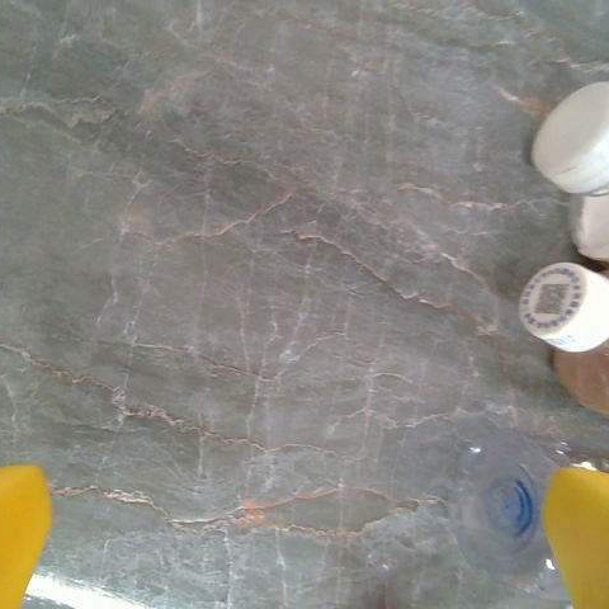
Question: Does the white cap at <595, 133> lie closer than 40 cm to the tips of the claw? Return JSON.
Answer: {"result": true}

